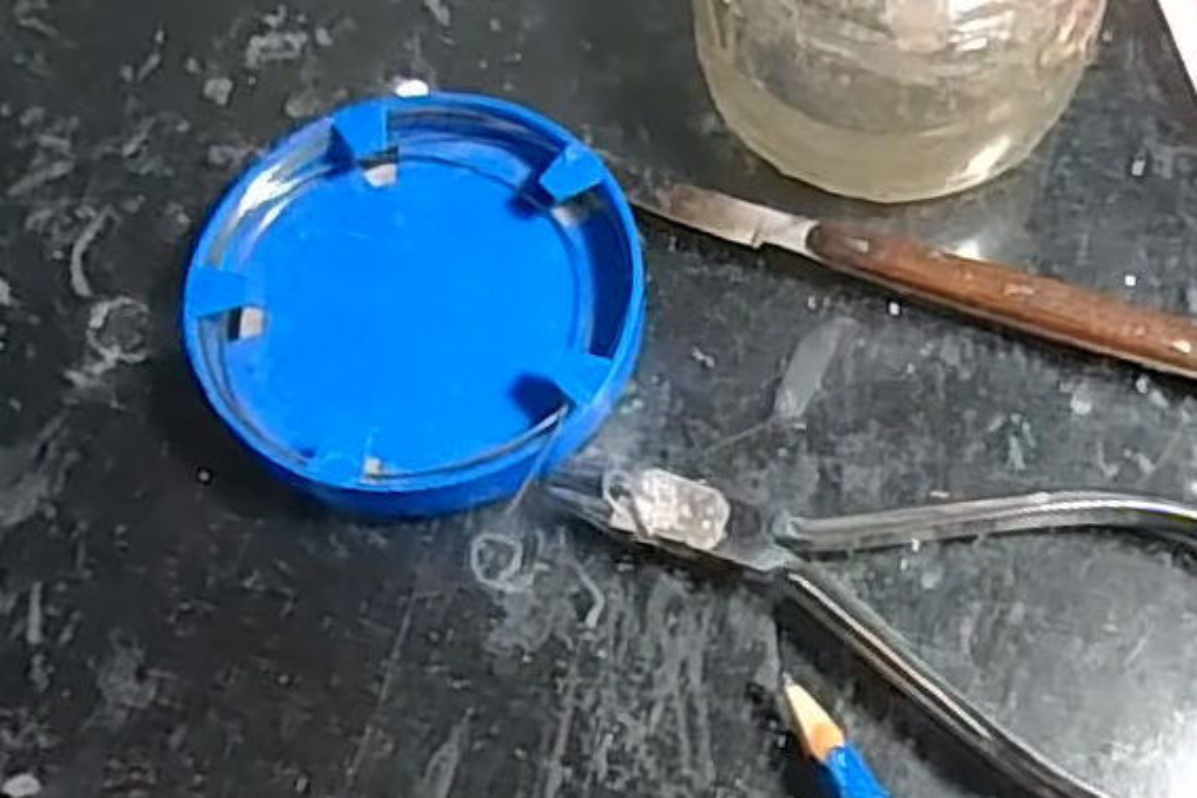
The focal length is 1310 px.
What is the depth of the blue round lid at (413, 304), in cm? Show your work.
Edge pixels: (179, 304), (646, 304)
True size: about 8.6 cm
Size in pixels = 646 - 179 = 467 px
Distance = focal length * true size / size in pixels = 1310 * 8.6 / 467 = 24.1 cm
